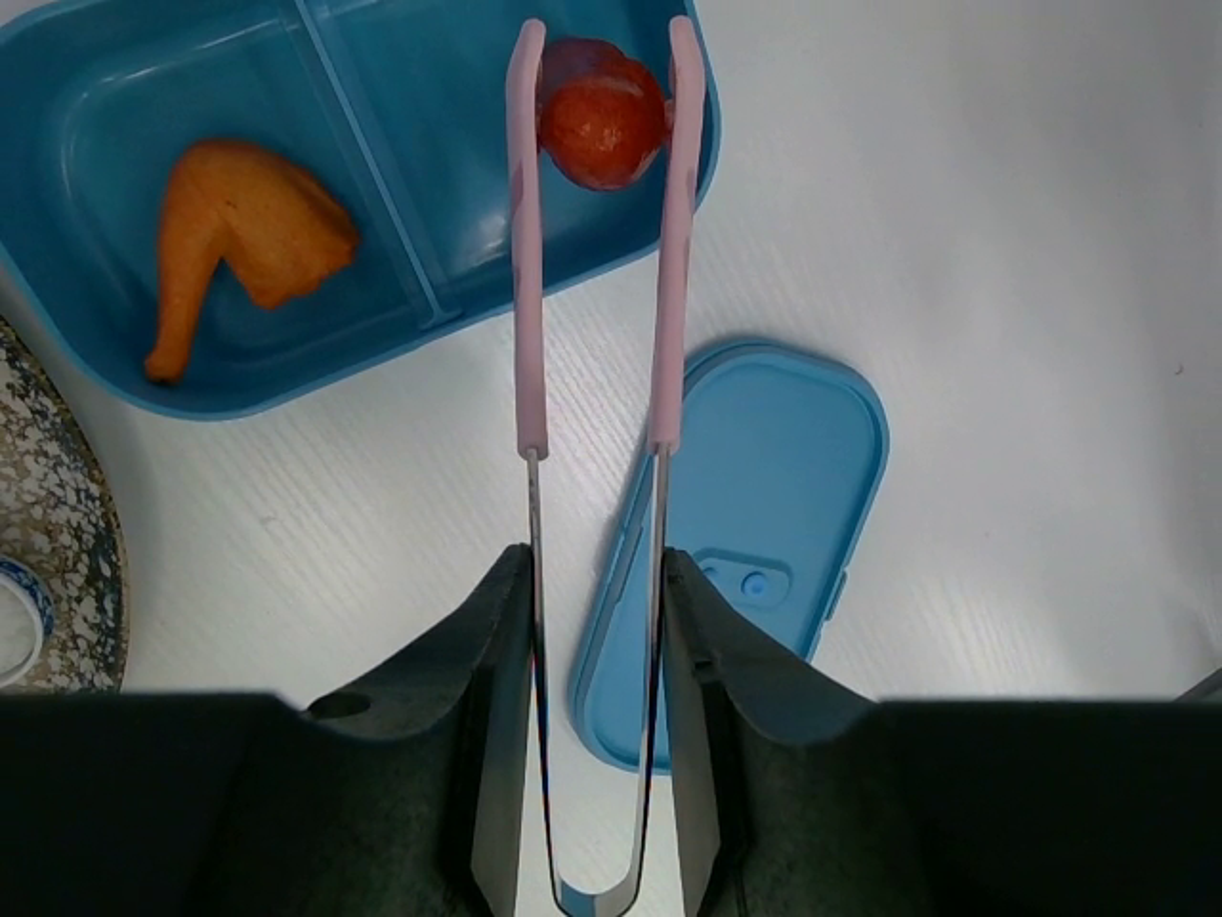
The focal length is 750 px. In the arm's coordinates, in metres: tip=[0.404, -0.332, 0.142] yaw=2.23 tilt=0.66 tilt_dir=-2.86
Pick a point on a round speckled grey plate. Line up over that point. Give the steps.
Round speckled grey plate: at (58, 507)
Where the gripper would land: (508, 430)
Gap right in the picture ≈ -0.138 m
Gap up in the picture ≈ -0.015 m
Picture right, in the arm's axes = (cos(yaw), sin(yaw)) = (cos(2.23), sin(2.23)) = (-0.612, 0.790)
Picture up, in the arm's axes = (-sin(yaw), cos(yaw)) = (-0.790, -0.612)
Move = gap right × picture right + gap up × picture up = -0.138 × (-0.612, 0.790) + (-0.015) × (-0.790, -0.612) = (0.096, -0.100) m
Target = tip + move = (0.404, -0.332) + (0.096, -0.100) = (0.500, -0.432) m
Distance to move = √(0.096² + (-0.100)²) = 0.139 m
Lined up before moving (within 0.02 m)? 0.139 ≥ 0.02, so no
